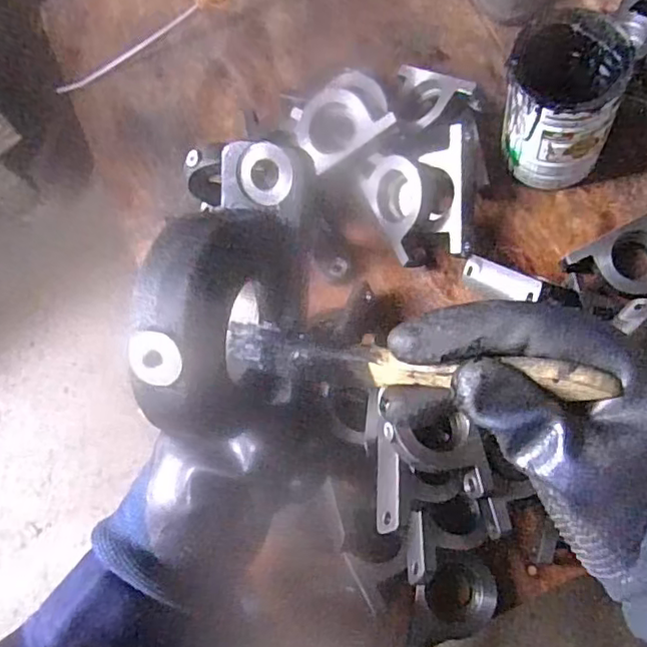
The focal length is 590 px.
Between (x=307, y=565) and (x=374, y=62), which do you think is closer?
(x=307, y=565)

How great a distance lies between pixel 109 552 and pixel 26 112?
53.20 inches

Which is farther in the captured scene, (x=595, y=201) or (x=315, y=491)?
(x=595, y=201)

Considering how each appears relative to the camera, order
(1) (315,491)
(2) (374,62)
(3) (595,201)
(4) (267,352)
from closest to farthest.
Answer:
(4) (267,352) < (1) (315,491) < (3) (595,201) < (2) (374,62)

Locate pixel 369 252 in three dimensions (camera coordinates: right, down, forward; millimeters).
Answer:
(62, -86, 751)

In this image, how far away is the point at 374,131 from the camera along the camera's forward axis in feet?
2.401

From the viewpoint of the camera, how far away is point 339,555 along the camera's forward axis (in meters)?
0.596

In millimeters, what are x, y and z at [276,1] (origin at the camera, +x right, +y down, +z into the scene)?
(-59, -458, 919)

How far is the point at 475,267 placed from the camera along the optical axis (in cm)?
70.4

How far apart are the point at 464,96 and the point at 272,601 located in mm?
627

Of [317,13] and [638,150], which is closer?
[638,150]

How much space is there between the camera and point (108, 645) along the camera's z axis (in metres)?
0.289

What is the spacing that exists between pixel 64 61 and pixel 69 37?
0.144 ft

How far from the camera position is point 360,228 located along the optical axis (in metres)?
0.754

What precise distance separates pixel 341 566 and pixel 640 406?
0.463 m

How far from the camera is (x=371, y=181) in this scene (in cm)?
75.6

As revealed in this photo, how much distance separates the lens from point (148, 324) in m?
0.216

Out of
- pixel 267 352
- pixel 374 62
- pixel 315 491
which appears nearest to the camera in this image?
pixel 267 352

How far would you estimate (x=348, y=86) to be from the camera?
744 millimetres

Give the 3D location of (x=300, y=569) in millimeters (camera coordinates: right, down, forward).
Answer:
(-23, 269, 623)

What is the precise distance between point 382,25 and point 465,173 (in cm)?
31.1

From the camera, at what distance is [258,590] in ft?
2.135

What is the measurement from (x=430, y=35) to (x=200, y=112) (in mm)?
342
